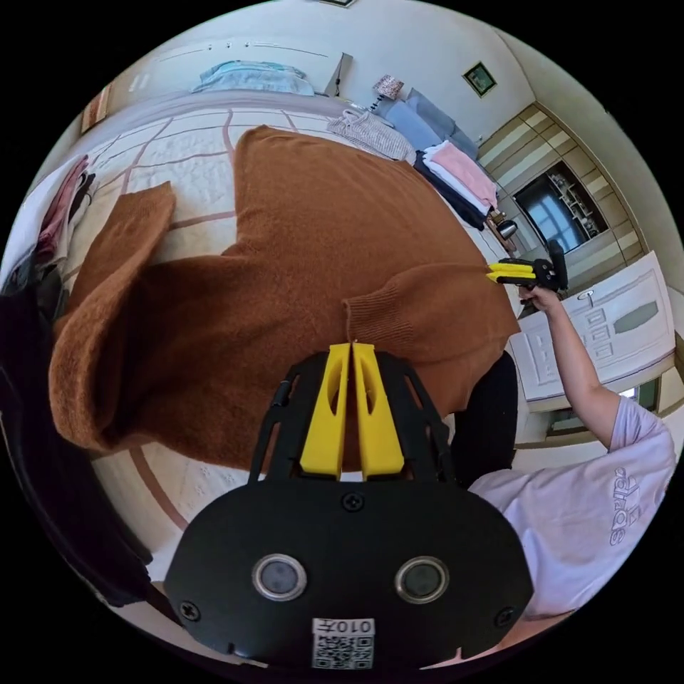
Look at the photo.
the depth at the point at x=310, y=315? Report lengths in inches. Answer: The camera is 7.0in from the point at x=310, y=315.
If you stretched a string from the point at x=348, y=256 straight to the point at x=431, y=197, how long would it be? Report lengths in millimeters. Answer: My estimate is 480mm.
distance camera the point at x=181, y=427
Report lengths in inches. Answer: I'd say 4.1in.
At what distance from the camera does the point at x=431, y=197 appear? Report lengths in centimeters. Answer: Maybe 45.3cm.
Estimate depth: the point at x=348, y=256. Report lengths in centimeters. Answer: Estimated at 22.3cm.
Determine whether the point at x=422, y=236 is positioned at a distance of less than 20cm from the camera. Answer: nope
